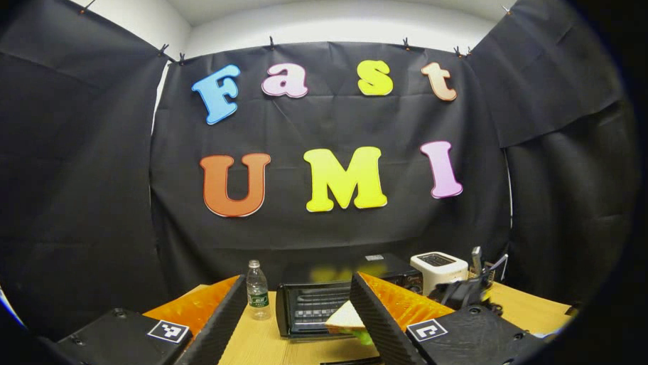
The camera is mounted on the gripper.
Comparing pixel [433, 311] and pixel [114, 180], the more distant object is pixel [114, 180].
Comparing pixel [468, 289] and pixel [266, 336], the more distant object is pixel [266, 336].
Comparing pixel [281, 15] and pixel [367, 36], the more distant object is pixel [281, 15].
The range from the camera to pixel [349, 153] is 939 mm.
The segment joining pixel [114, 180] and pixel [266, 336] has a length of 799 mm.
